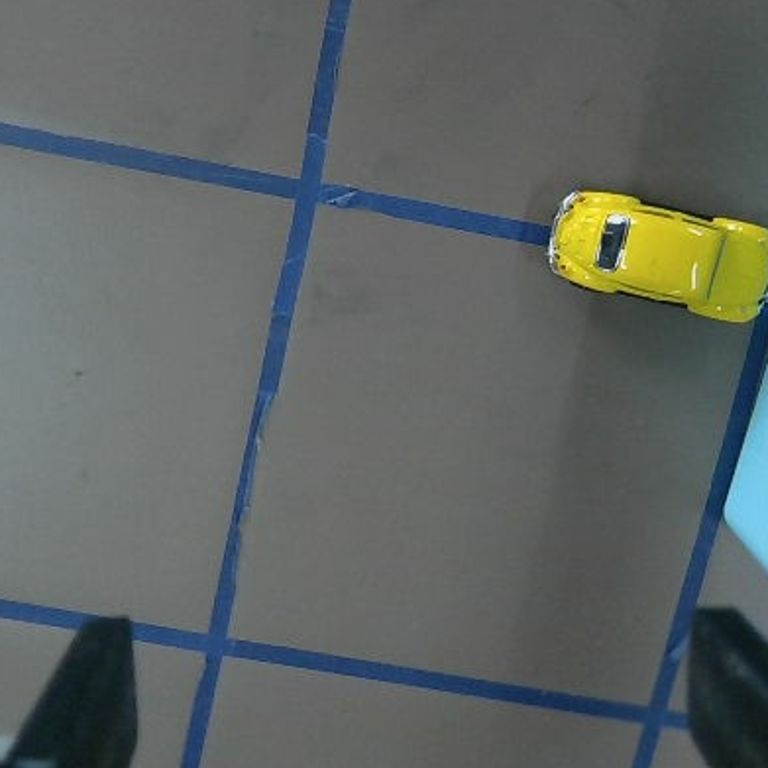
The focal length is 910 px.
Do we move right or left to line up with the yellow beetle car?
right
how much further does the gripper need to advance to be level with the yellow beetle car
(in metres) No need to be exact.
~0.27 meters
